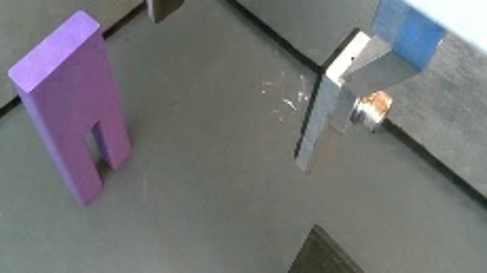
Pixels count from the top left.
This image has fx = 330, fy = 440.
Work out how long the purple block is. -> 98 millimeters
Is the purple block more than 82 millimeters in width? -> no
